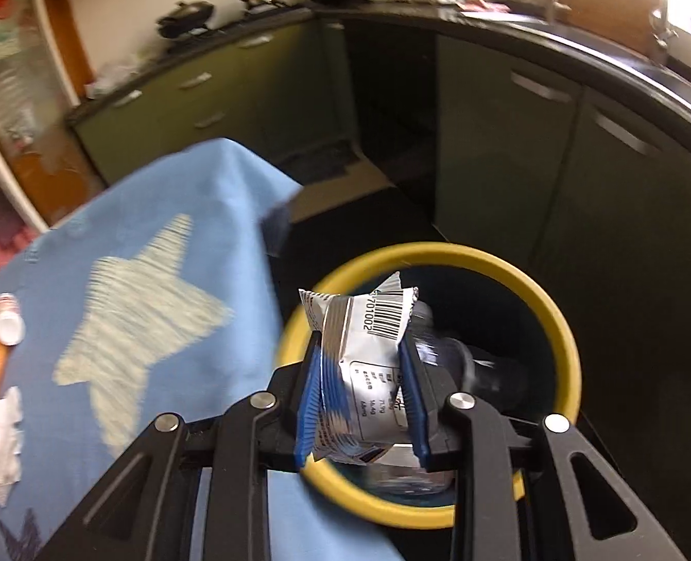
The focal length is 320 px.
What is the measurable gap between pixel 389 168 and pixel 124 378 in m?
1.249

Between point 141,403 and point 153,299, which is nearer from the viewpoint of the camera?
point 141,403

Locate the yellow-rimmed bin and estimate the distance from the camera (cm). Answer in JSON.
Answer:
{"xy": [564, 333], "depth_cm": 20.6}

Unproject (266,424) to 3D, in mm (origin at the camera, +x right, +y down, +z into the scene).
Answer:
(-21, 38, 75)

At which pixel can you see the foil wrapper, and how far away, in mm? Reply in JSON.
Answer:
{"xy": [363, 338], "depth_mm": 112}

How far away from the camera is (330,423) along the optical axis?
10.2cm

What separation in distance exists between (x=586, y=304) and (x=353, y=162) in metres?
1.284

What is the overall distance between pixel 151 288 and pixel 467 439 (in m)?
0.274

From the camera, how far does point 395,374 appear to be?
0.107m

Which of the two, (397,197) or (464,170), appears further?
(397,197)

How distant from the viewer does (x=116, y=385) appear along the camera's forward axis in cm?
19.3

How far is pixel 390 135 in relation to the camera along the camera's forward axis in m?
1.088

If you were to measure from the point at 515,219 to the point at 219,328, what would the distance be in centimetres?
67.7

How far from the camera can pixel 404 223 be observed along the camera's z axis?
1.196m

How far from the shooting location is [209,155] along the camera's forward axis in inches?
12.98

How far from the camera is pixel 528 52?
0.369 metres

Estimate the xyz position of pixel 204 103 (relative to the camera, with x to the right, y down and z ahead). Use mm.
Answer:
(-670, -814, 1205)

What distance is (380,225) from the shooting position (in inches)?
48.01

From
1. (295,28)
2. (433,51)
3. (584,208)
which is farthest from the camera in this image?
(295,28)

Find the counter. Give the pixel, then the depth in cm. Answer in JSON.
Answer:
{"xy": [294, 16], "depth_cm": 104.3}
